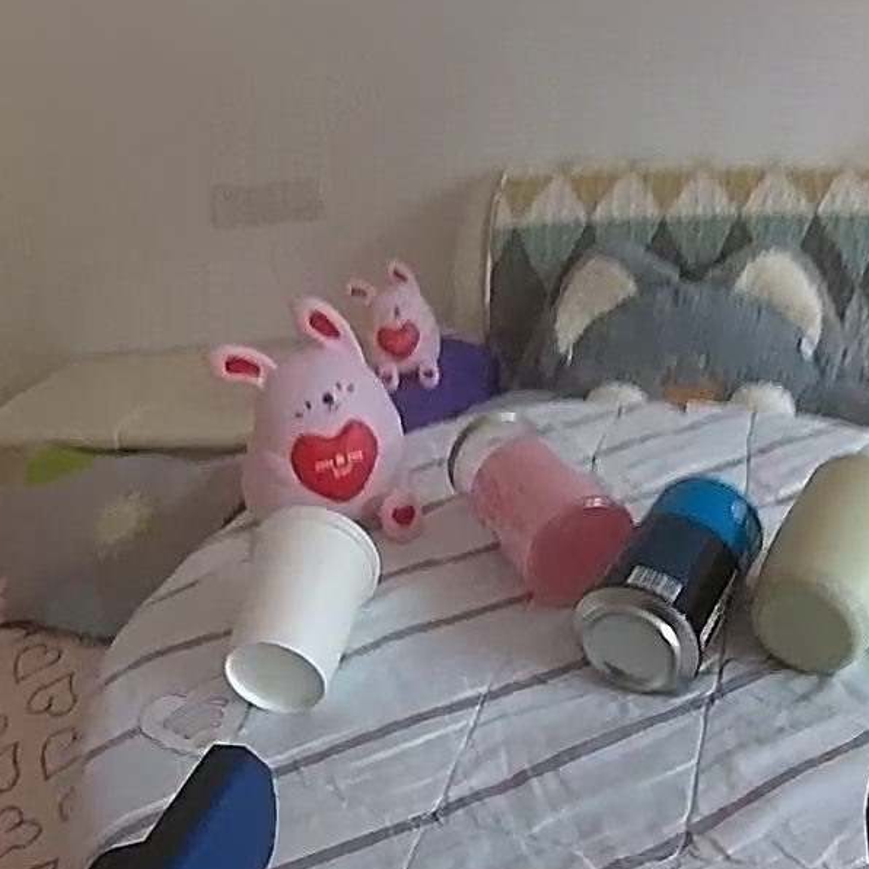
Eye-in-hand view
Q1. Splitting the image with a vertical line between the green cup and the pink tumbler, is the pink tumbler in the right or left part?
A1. left

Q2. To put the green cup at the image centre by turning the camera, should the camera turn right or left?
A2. right

